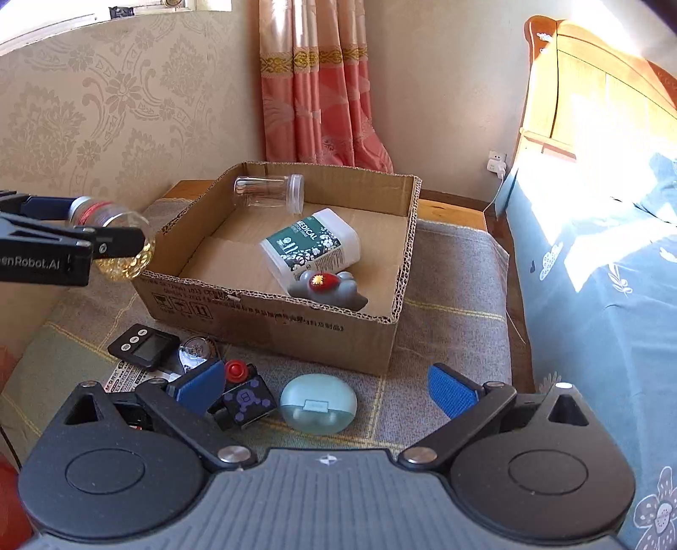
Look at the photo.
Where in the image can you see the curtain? x=317, y=85
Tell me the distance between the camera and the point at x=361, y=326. 21.5 cm
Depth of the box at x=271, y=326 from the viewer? 24.6 cm
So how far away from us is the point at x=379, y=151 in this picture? 119.3 cm
